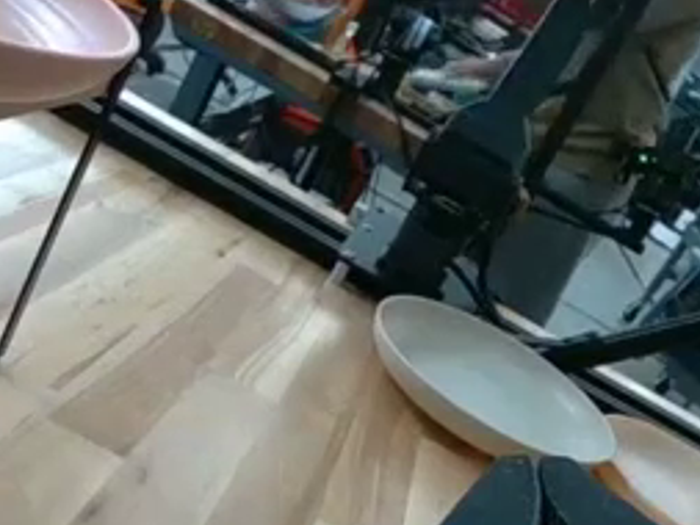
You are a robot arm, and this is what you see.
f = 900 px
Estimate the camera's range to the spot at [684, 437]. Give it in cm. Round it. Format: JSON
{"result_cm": 81}
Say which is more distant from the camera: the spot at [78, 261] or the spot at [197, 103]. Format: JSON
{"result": "spot at [197, 103]"}
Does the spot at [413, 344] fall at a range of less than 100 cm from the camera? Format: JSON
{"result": true}
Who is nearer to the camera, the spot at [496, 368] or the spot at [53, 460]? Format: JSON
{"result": "spot at [53, 460]"}
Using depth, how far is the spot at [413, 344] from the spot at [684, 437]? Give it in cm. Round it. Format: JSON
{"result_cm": 32}
